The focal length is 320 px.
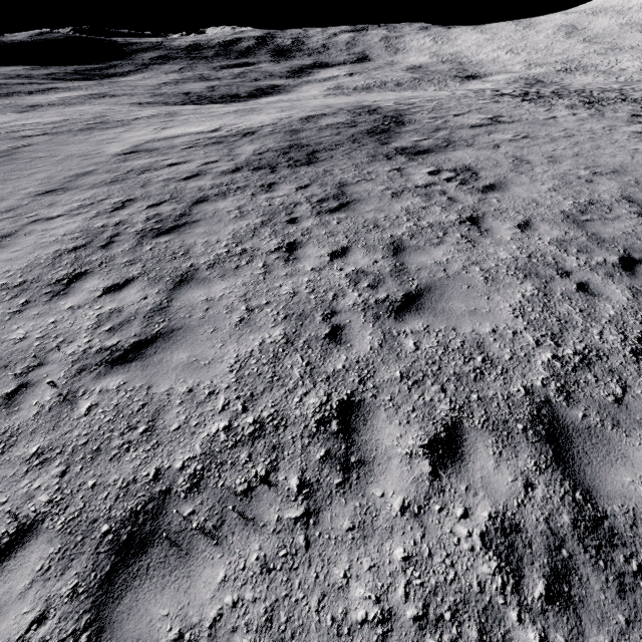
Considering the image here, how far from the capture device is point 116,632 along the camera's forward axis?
232 centimetres

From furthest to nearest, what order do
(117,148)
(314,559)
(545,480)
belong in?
1. (117,148)
2. (545,480)
3. (314,559)

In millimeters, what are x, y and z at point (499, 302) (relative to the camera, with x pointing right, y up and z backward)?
(2754, 287, -4965)

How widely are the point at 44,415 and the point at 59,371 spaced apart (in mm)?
714

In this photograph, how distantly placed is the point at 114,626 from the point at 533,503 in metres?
3.49

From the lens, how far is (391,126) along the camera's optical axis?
15.8 metres

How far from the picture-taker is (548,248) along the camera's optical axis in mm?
6145

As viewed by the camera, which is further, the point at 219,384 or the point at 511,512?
the point at 219,384

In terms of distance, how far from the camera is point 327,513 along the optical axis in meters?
2.86

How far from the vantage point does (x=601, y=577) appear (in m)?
2.46

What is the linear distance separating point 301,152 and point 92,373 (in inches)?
441

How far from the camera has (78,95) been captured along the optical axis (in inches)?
3029

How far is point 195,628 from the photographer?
2322 mm

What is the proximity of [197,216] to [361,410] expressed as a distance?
22.3 feet

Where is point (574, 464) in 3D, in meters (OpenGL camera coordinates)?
(2.44, -1.39, -3.09)

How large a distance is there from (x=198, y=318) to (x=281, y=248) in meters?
2.44

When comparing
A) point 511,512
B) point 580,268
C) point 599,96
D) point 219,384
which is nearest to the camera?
point 511,512

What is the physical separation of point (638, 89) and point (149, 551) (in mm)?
40555

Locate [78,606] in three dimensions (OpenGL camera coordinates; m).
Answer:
(-1.84, -2.17, -2.44)

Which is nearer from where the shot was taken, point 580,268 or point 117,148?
point 580,268

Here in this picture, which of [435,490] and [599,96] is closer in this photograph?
[435,490]

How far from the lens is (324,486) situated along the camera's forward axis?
303cm

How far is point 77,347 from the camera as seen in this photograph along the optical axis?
459 cm
